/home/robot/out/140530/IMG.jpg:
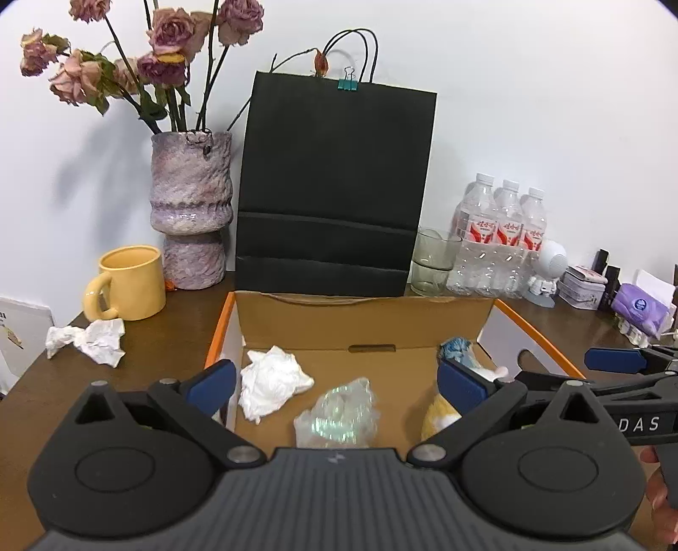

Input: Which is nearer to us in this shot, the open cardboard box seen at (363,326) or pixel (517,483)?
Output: pixel (517,483)
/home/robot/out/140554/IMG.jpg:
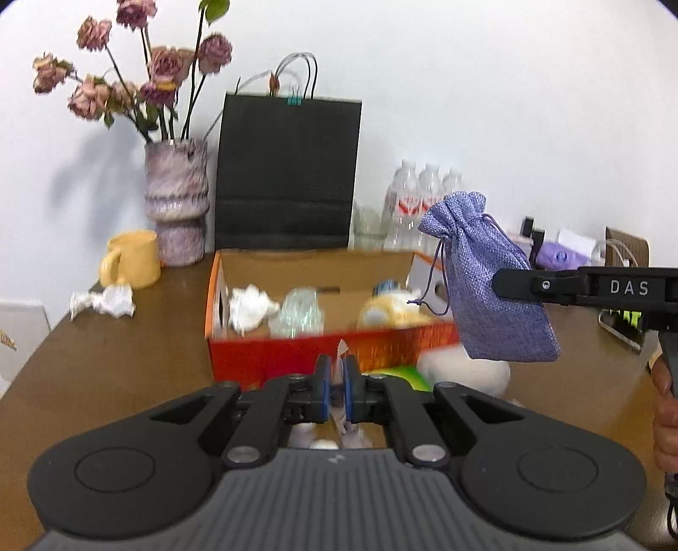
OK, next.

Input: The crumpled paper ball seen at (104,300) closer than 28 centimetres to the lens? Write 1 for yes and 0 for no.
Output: 0
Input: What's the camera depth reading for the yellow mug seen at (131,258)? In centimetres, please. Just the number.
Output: 43.5
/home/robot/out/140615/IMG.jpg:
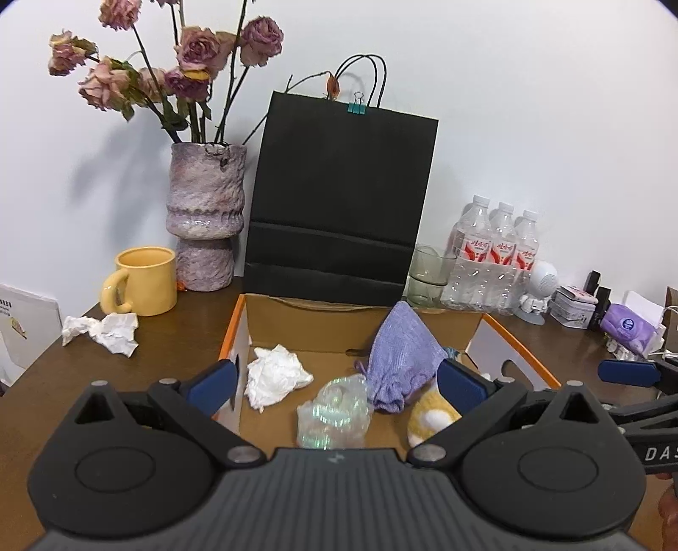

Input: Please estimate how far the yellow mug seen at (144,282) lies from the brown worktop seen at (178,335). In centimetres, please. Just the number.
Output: 8.9
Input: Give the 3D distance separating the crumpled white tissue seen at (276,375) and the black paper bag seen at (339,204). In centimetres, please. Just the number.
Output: 26.9
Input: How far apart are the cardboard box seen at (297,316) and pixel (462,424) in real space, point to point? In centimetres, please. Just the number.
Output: 31.3
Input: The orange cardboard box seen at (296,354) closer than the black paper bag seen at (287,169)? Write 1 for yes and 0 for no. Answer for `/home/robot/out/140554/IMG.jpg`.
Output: 1
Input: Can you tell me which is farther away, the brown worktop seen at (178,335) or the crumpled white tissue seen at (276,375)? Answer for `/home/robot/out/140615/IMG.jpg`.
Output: brown worktop
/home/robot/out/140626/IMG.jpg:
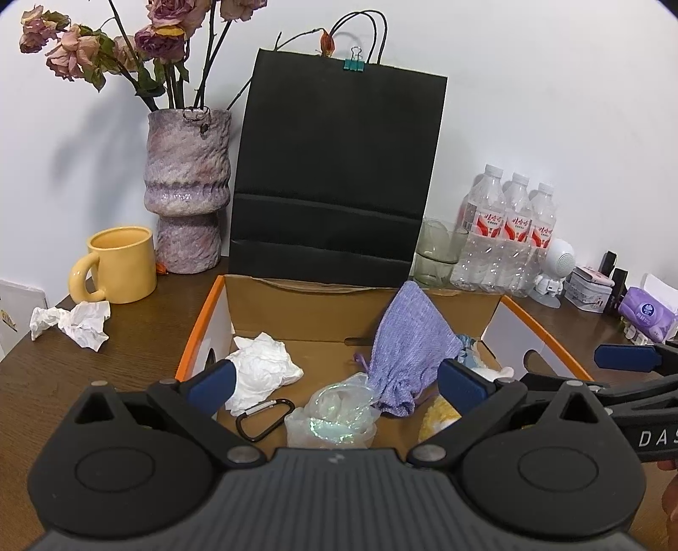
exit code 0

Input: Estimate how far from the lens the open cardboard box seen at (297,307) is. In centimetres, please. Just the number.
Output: 32.0
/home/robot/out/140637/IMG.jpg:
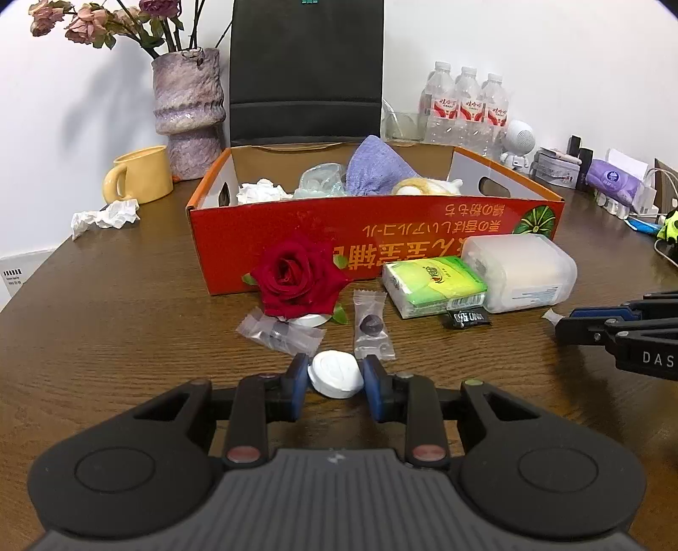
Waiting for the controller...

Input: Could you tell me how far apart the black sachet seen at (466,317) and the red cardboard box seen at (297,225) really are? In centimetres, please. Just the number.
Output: 13.1
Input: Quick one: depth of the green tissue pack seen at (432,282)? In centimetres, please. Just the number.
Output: 21.4
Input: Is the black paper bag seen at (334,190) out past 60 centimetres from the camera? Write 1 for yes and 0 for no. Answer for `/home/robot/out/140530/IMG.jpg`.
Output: 0
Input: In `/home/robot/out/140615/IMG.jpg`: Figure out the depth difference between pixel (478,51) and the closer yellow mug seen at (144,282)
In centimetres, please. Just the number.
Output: 7.5
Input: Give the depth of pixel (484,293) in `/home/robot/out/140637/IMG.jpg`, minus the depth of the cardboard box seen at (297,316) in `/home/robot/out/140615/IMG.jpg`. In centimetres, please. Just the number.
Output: -16.2
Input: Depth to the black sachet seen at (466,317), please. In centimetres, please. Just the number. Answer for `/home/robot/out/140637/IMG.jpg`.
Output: 20.3
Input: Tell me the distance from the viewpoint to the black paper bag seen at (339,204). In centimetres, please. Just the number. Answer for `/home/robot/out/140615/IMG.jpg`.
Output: 45.6
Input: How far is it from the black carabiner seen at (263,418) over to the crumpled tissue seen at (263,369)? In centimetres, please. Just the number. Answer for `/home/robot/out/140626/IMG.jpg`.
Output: 4.1
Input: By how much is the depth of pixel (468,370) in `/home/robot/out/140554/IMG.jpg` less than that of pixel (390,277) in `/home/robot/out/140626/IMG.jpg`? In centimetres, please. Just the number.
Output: 16.1
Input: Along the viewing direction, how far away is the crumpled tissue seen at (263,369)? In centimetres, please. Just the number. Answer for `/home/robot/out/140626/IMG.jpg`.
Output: 24.9
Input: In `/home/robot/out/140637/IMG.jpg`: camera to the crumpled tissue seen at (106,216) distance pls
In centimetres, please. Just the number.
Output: 34.4
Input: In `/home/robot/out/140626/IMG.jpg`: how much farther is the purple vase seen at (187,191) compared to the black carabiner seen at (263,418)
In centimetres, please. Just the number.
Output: 14.3
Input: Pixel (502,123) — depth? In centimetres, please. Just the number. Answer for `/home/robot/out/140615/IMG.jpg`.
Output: 51.0
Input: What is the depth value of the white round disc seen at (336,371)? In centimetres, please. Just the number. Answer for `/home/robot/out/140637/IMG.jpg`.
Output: 15.9
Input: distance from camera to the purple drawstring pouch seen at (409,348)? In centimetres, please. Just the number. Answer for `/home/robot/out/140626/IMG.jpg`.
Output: 27.0
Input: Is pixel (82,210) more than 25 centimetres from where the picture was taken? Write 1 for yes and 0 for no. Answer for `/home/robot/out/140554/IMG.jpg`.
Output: 1
